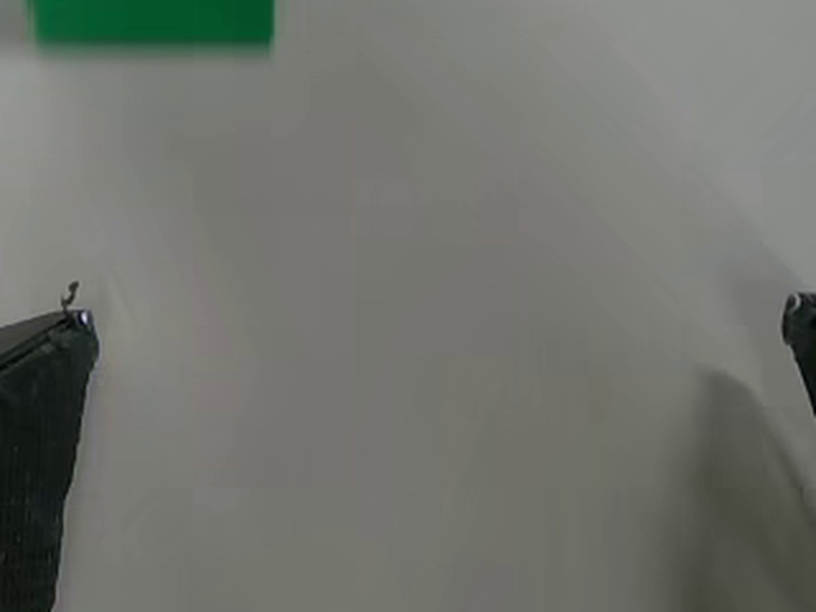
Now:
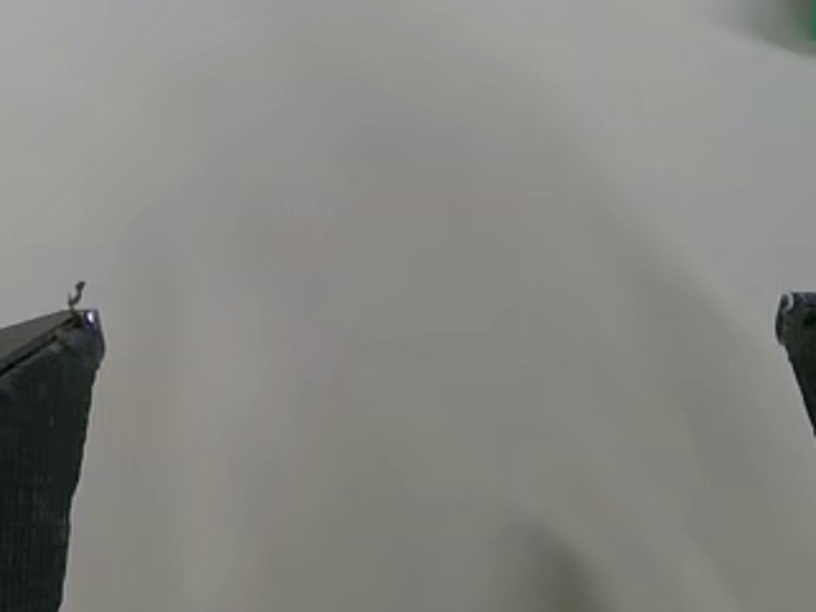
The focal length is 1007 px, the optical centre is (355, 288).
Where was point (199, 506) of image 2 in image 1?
out of view
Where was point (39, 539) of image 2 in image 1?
on the gripper
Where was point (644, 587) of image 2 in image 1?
[459, 394]
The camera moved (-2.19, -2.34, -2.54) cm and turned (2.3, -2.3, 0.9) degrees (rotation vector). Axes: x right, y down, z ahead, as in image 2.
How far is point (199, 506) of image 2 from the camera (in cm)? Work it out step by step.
Same point in image 1: out of view, so can't triangulate
Depth ≈ 13.3 cm
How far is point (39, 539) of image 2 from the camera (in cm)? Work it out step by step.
Same point in image 1: it moves with the camera, so can't triangulate
Depth ≈ 8.2 cm
